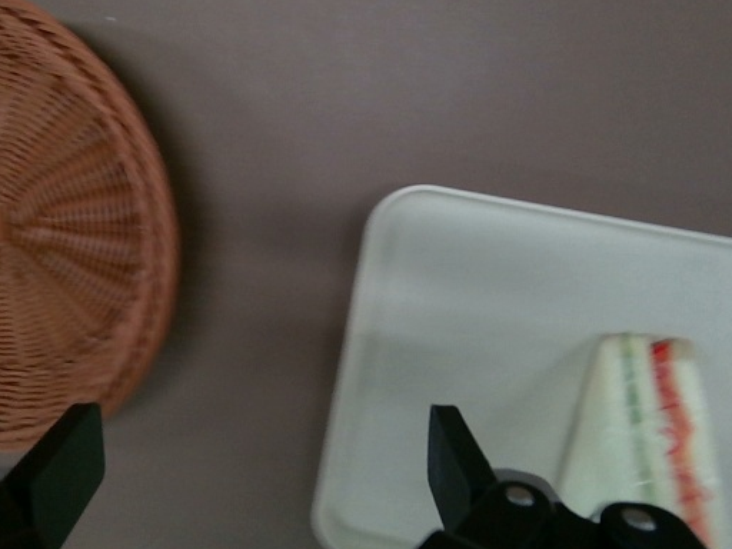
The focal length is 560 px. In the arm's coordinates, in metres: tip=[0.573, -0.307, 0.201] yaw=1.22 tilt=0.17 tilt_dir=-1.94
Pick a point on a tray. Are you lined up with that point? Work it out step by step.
Tray: at (465, 298)
Where the gripper would land: (342, 265)
Error right in the image ≈ 0.077 m
Error up in the image ≈ -0.020 m
Image right, in the arm's axes = (cos(yaw), sin(yaw)) = (cos(1.22), sin(1.22)) = (0.344, 0.939)
Image up, in the arm's axes = (-sin(yaw), cos(yaw)) = (-0.939, 0.344)
Move = error right · image right + error up · image up = 0.077 · (0.344, 0.939) + (-0.020) · (-0.939, 0.344) = (0.045, 0.065) m
New position = tip + move = (0.573, -0.307) + (0.045, 0.065) = (0.618, -0.242) m
Length of the move = √(0.045² + 0.065²) = 0.079 m
Lined up (within 0.02 m)? 0.079 ≥ 0.02, so no
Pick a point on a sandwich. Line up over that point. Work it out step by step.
Sandwich: at (644, 433)
Where the gripper would land: (342, 265)
Error right in the image ≈ 0.173 m
Error up in the image ≈ -0.086 m
Image right, in the arm's axes = (cos(yaw), sin(yaw)) = (cos(1.22), sin(1.22)) = (0.344, 0.939)
Image up, in the arm's axes = (-sin(yaw), cos(yaw)) = (-0.939, 0.344)
Move = error right · image right + error up · image up = 0.173 · (0.344, 0.939) + (-0.086) · (-0.939, 0.344) = (0.140, 0.133) m
New position = tip + move = (0.573, -0.307) + (0.140, 0.133) = (0.713, -0.174) m
Length of the move = √(0.140² + 0.133²) = 0.193 m
Lined up to begin with (within 0.02 m)? 0.193 ≥ 0.02, so no
